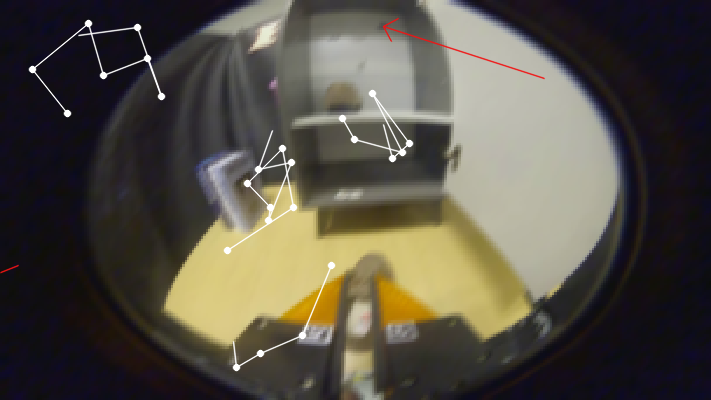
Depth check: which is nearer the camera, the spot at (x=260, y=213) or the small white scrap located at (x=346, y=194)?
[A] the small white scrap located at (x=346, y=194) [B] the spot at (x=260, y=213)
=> A
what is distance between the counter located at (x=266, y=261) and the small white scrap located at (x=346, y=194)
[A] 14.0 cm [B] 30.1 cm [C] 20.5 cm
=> B
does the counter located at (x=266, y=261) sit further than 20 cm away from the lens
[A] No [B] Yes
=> B
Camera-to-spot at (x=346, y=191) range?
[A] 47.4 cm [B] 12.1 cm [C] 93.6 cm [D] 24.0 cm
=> A
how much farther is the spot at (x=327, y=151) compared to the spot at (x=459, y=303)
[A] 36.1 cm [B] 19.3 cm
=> A
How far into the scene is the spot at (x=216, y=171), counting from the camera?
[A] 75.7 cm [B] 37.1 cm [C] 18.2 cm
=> B
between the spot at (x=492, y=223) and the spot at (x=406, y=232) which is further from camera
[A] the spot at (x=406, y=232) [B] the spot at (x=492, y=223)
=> A
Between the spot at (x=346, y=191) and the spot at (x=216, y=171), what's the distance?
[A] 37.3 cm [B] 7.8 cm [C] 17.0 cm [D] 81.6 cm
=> A
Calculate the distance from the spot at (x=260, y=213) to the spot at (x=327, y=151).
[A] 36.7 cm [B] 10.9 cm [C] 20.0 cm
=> A
